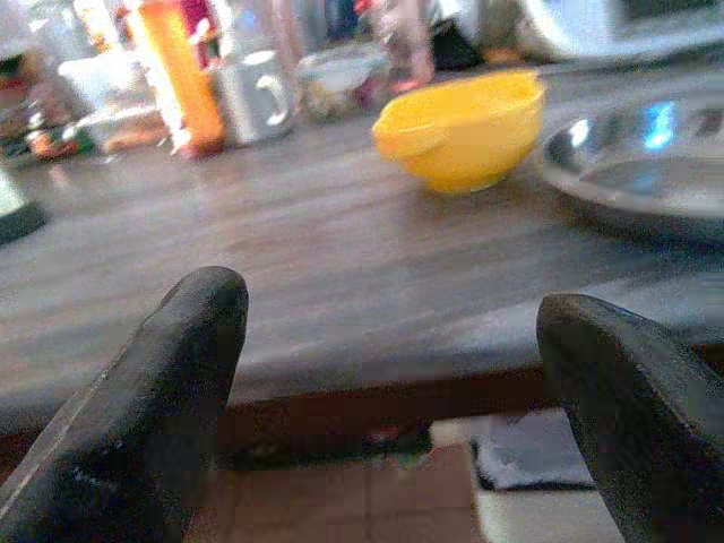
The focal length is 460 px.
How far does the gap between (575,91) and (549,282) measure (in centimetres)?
35.7

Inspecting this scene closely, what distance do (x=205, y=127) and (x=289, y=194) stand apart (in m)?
0.204

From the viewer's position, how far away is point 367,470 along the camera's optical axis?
3.159 feet

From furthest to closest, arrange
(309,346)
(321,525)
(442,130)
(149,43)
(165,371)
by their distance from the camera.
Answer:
(321,525) → (149,43) → (442,130) → (309,346) → (165,371)

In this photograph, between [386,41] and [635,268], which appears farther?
[386,41]

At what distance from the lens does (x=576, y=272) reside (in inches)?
8.67

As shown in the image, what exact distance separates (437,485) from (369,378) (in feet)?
2.683

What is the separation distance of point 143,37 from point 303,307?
0.387 metres

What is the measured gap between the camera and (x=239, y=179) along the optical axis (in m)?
0.432

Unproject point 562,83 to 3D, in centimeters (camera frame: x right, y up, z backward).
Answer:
(22.6, 21.1, -51.8)

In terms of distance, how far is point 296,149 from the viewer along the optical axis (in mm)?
482

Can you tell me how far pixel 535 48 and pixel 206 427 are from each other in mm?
687

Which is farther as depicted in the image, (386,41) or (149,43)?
(386,41)

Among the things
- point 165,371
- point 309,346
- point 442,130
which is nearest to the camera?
point 165,371

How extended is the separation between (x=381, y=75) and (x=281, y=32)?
6.36 inches

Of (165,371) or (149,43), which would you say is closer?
(165,371)

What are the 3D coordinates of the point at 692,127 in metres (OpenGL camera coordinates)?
(0.203, 0.087, -0.281)

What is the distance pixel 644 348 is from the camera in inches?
2.73

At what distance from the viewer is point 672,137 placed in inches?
11.18

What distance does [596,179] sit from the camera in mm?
274

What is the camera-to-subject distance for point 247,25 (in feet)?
1.913

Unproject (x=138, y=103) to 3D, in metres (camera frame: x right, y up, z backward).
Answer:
(-0.307, 0.225, -0.623)

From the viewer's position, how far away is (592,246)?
0.770 ft
